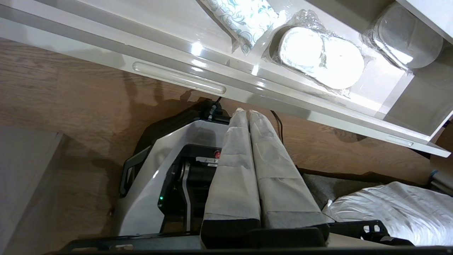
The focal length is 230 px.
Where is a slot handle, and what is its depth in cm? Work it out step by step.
Pixel: (178, 77)
Endpoints: (132, 65), (225, 90)
Span in the image = sqrt((225 - 132)^2 + (90 - 65)^2) = 96 px
True span ≈ 12.0 cm
Depth = focal length * true span / span in the image = 230 * 12.0 / 96 = 28.8 cm
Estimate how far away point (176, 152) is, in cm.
76.8
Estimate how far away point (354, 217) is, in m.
1.031
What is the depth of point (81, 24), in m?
0.262
